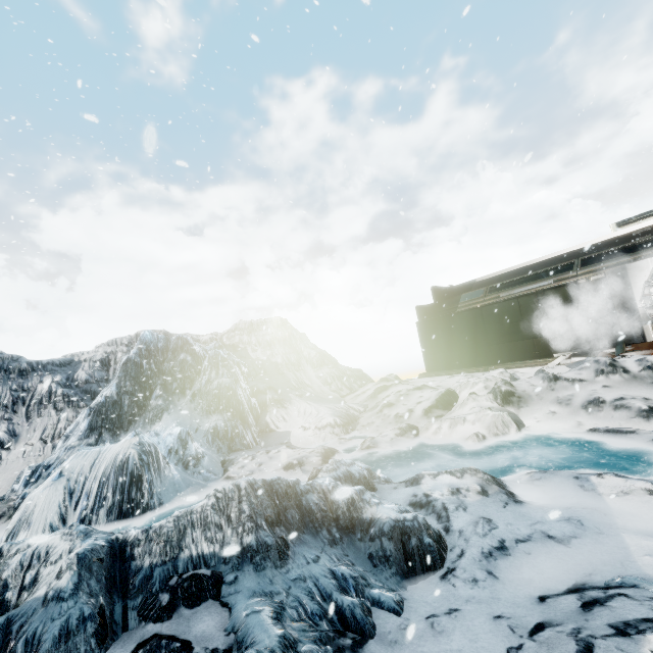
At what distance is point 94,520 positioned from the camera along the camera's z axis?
641 centimetres

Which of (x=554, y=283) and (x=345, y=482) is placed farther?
(x=554, y=283)

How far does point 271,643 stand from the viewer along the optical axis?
2121mm

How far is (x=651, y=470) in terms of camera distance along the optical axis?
5.09m

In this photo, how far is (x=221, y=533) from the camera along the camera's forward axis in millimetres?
3191

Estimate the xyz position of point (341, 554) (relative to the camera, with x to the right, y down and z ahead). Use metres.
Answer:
(0.15, 2.39, 3.42)

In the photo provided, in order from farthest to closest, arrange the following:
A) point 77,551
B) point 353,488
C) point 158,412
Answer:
1. point 158,412
2. point 353,488
3. point 77,551

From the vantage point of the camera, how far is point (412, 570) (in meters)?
3.33

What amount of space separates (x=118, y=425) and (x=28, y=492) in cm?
276

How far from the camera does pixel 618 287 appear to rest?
426 inches

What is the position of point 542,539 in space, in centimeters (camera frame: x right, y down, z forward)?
(233, 230, 353)

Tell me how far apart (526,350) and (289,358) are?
10.7 meters

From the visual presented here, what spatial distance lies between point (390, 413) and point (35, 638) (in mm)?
9433

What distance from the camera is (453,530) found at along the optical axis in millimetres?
3898

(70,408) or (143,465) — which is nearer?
(143,465)

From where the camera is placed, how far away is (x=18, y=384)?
13.0 metres

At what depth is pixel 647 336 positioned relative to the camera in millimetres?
10609

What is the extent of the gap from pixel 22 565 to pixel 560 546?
5172 mm

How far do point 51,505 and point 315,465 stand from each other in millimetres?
5413

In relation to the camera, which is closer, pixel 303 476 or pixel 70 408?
pixel 303 476

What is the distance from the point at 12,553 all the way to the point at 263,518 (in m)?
2.37

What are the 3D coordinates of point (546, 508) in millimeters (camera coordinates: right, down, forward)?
(2823, 2338, 4191)

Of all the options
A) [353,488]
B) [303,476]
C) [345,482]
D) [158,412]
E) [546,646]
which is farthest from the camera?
[158,412]
